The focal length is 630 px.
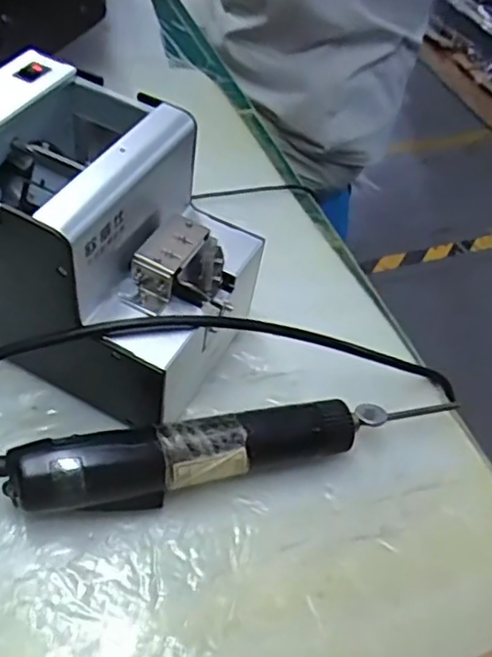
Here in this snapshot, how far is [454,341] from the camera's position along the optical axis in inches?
68.59

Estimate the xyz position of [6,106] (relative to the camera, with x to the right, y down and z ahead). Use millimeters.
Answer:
(-131, -121, 340)

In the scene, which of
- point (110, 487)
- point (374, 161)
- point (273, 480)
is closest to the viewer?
point (110, 487)

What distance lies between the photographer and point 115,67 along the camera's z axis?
0.67 metres

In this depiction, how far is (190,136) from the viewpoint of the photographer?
36.6cm

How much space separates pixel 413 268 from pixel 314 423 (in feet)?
4.66

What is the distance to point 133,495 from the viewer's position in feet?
1.12

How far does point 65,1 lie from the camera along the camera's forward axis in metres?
0.58

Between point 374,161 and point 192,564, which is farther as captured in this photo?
point 374,161

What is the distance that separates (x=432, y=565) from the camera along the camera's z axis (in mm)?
357

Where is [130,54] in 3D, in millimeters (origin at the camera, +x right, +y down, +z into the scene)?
(-129, -302, 703)

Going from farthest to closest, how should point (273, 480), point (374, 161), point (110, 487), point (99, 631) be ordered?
point (374, 161)
point (273, 480)
point (110, 487)
point (99, 631)

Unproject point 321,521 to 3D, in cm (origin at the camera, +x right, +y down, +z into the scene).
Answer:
(4.4, 11.4, 36.6)

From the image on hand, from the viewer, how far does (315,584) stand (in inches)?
13.41

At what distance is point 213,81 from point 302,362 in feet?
1.31

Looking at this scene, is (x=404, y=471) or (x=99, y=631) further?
(x=404, y=471)

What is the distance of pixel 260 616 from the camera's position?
1.060 feet

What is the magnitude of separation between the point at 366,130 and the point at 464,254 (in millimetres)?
904

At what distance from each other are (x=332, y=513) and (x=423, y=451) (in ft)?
0.25

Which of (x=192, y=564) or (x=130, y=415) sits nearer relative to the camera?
(x=192, y=564)

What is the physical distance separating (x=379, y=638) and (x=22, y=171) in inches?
13.26

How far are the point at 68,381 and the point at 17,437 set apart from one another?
4.7 cm

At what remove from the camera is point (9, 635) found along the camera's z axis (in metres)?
0.30
